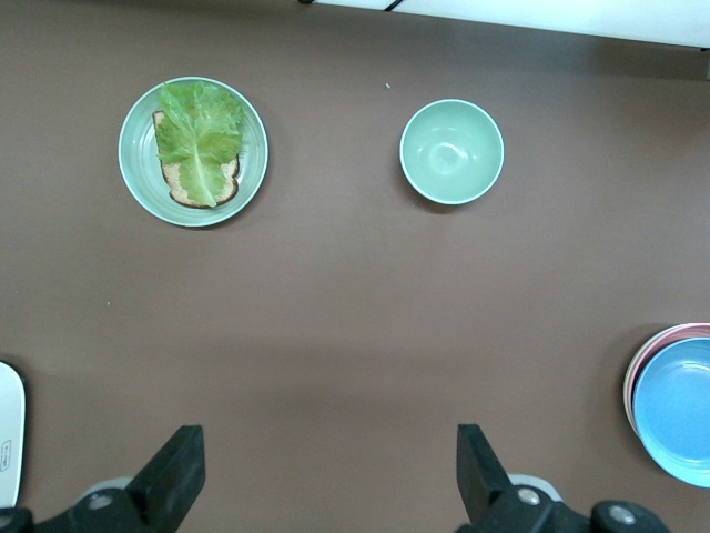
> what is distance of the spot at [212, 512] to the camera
approx. 0.608 m
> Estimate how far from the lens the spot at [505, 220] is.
approx. 0.604 m
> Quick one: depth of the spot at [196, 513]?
approx. 0.608 m
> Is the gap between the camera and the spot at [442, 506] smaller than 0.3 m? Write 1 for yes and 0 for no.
0
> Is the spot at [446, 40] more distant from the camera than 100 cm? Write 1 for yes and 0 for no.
0
